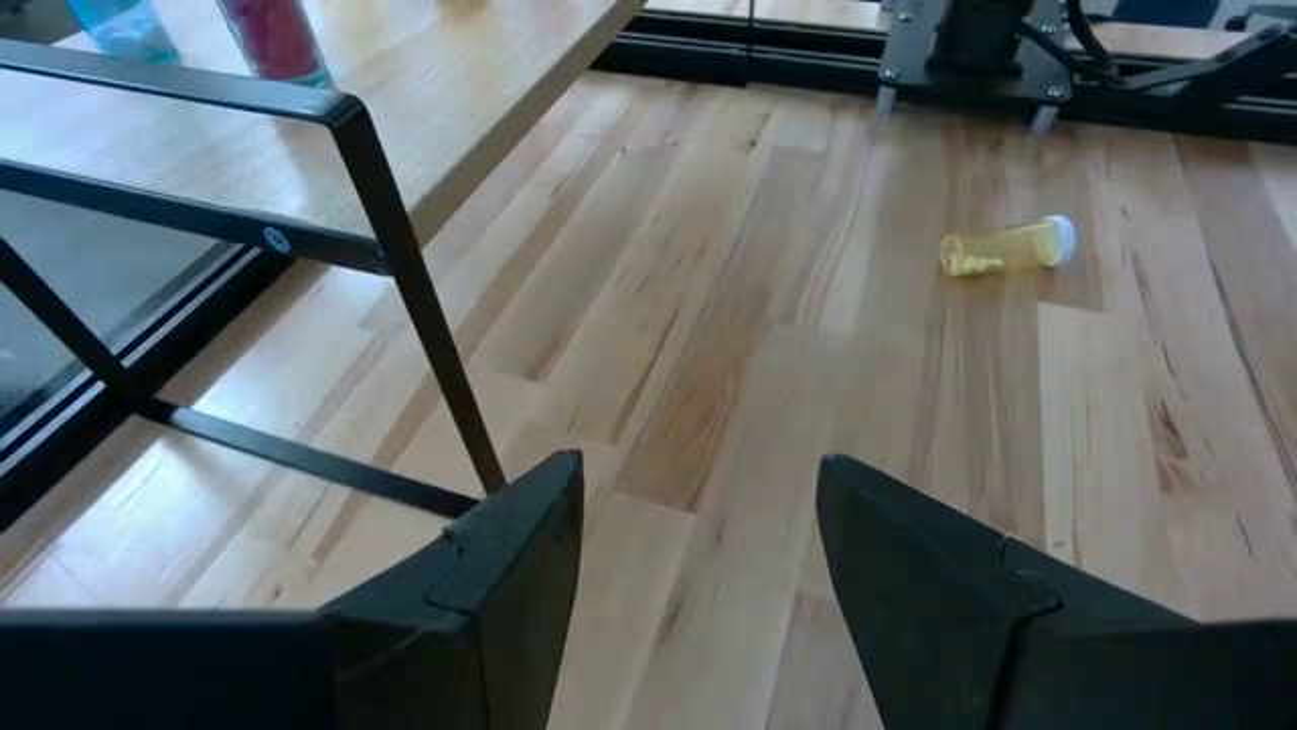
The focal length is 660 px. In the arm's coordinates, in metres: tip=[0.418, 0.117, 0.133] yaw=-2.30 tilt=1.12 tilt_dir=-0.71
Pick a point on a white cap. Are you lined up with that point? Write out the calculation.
White cap: at (1060, 222)
Going straight down, the gripper lands at: (708, 729)
Error right in the image ≈ 0.195 m
Error up in the image ≈ 0.226 m
Image right, in the arm's axes = (cos(yaw), sin(yaw)) = (cos(-2.30), sin(-2.30)) = (-0.666, -0.746)
Image up, in the arm's axes = (-sin(yaw), cos(yaw)) = (0.746, -0.666)
Move = error right × image right + error up × image up = 0.195 × (-0.666, -0.746) + 0.226 × (0.746, -0.666) = (0.039, -0.296) m
Goal = tip + move = (0.418, 0.117) + (0.039, -0.296) = (0.457, -0.179) m
Distance to move = √(0.039² + (-0.296)²) = 0.299 m
Lined up (within 0.02 m)? 0.299 ≥ 0.02, so no
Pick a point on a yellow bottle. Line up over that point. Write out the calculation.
Yellow bottle: at (1028, 246)
Going straight down, the gripper lands at: (708, 729)
Error right in the image ≈ 0.183 m
Error up in the image ≈ 0.223 m
Image right, in the arm's axes = (cos(yaw), sin(yaw)) = (cos(-2.30), sin(-2.30)) = (-0.666, -0.746)
Image up, in the arm's axes = (-sin(yaw), cos(yaw)) = (0.746, -0.666)
Move = error right × image right + error up × image up = 0.183 × (-0.666, -0.746) + 0.223 × (0.746, -0.666) = (0.044, -0.285) m
Goal = tip + move = (0.418, 0.117) + (0.044, -0.285) = (0.462, -0.168) m
Distance to move = √(0.044² + (-0.285)²) = 0.288 m
Already lined up (within 0.02 m)? 0.288 ≥ 0.02, so no
